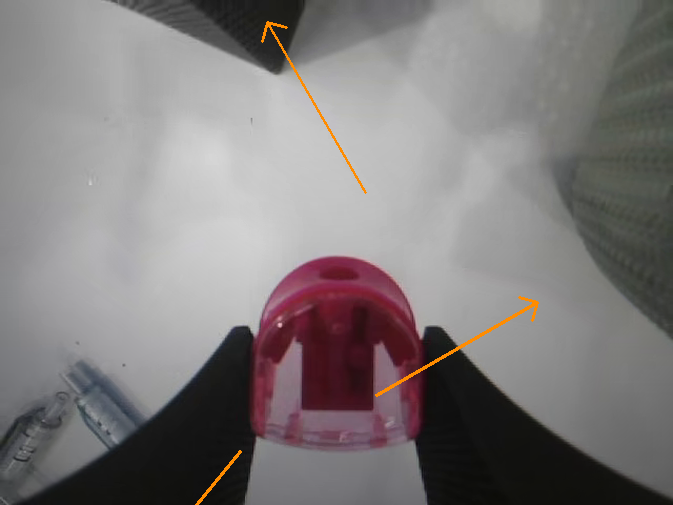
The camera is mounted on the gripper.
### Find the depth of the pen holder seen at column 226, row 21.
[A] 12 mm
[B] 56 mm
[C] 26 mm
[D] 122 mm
D

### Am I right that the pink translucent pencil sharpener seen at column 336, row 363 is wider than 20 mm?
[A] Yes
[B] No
A

